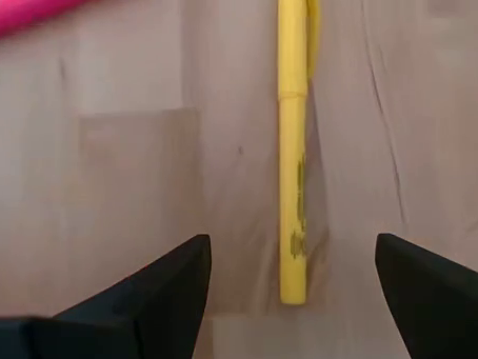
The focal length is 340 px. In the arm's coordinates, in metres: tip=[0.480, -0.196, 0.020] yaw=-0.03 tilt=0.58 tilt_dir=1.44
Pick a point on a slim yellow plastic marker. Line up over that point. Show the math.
Slim yellow plastic marker: pixel (293, 167)
Where the gripper would land: (292, 253)
Gap right in the picture ≈ 0.001 m
Gap up in the picture ≈ 0.031 m
Picture right, in the arm's axes = (cos(yaw), sin(yaw)) = (cos(-0.03), sin(-0.03)) = (1.000, -0.030)
Picture up, in the arm's axes = (-sin(yaw), cos(yaw)) = (0.030, 1.000)
Move = gap right × picture right + gap up × picture up = 0.001 × (1.000, -0.030) + 0.031 × (0.030, 1.000) = (0.002, 0.031) m
Goal = tip + move = (0.480, -0.196) + (0.002, 0.031) = (0.482, -0.165) m
Length of the move = √(0.002² + 0.031²) = 0.031 m
Lined up already (within 0.02 m)? 0.031 ≥ 0.02, so no
